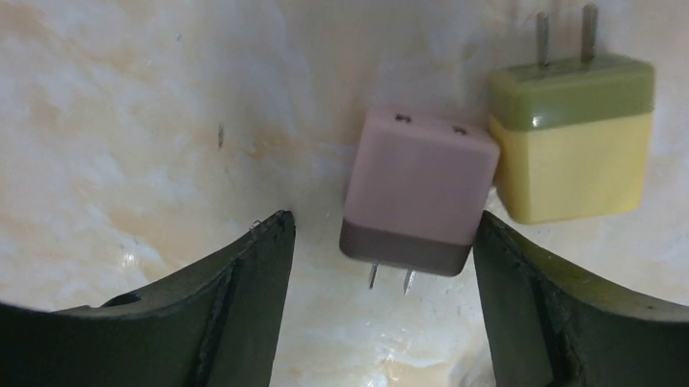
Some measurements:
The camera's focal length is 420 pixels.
Q1. How far away is the yellow plug from the hand's fingertips?
A) 0.040 m
B) 0.073 m
C) 0.021 m
D) 0.012 m
A1. B

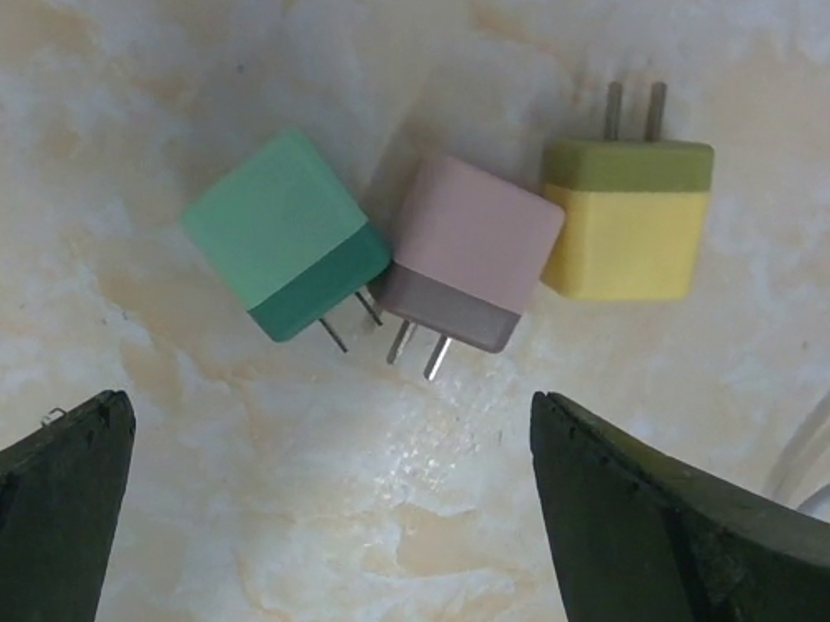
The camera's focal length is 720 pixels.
Q2. How far away is the pink charger from the hand's fingertips?
A) 0.074 m
B) 0.047 m
A2. A

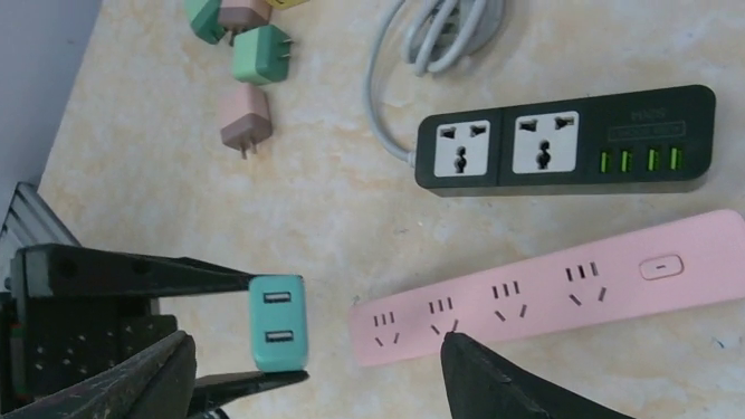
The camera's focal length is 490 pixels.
Q3. How far away is the black power strip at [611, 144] from the hand's fingertips?
A) 0.102 m
B) 0.207 m
C) 0.295 m
D) 0.146 m
A3. B

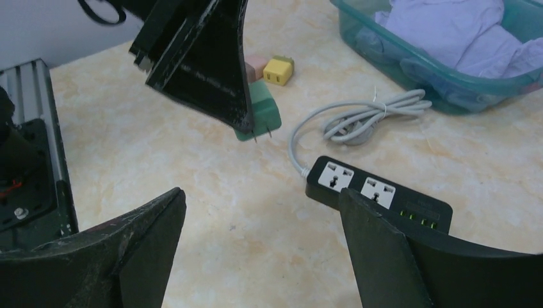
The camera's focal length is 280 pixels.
Q4. How far away is the black power strip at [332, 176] from the hand's fingertips?
A) 0.197 m
B) 0.096 m
A4. A

